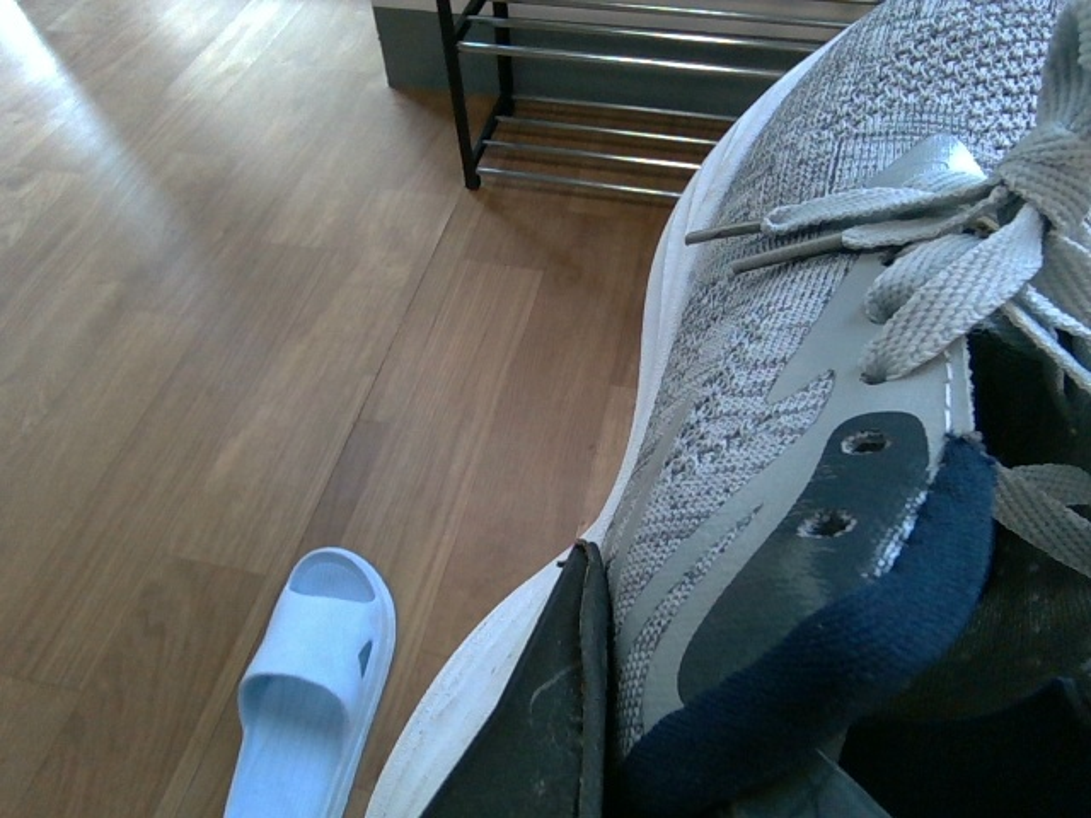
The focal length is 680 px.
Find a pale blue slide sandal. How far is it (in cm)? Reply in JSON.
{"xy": [316, 682], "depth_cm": 49.0}
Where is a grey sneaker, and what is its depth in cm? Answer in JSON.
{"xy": [802, 392], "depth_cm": 8.5}
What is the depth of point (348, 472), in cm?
63.0
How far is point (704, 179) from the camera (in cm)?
16.3
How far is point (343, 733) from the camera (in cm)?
50.0
